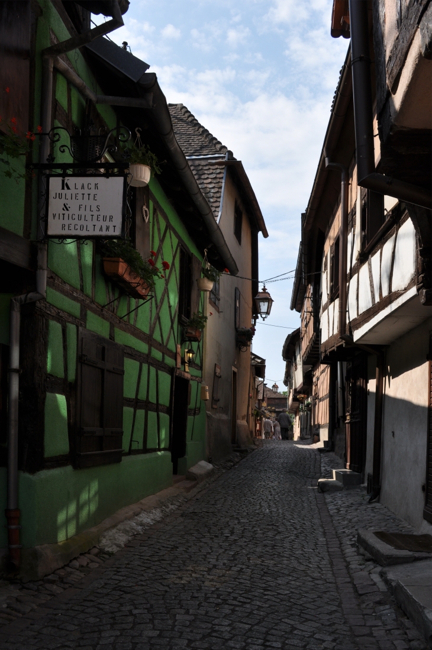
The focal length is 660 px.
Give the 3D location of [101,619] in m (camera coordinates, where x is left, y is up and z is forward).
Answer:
(0.73, -1.88, 4.21)

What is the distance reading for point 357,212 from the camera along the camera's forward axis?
32.1ft

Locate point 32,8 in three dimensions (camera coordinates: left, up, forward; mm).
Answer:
(1499, 2583, 5398)

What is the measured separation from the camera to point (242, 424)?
20.1 m

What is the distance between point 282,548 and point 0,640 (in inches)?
132

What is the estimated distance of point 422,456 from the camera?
7.23 metres

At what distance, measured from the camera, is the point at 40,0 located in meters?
5.50

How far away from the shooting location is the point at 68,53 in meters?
6.07

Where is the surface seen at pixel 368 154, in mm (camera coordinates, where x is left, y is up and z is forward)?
(-1441, 1617, 6258)

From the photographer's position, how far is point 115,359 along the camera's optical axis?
24.1ft

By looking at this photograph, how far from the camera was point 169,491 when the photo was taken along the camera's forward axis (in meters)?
9.86

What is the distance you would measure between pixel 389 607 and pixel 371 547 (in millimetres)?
1403

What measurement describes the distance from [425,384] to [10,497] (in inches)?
176

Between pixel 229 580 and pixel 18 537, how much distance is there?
1.67 m

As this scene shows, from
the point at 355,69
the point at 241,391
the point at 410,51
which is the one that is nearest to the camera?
the point at 410,51

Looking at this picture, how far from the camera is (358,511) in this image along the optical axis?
870cm

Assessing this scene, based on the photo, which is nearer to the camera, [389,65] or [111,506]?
[389,65]

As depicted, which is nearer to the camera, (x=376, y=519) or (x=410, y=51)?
(x=410, y=51)

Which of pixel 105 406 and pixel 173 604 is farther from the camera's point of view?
pixel 105 406

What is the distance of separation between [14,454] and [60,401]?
762 millimetres

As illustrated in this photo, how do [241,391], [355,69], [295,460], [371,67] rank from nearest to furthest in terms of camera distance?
[355,69]
[371,67]
[295,460]
[241,391]

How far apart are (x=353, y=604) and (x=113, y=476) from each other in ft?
11.3

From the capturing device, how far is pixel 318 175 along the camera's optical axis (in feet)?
39.9
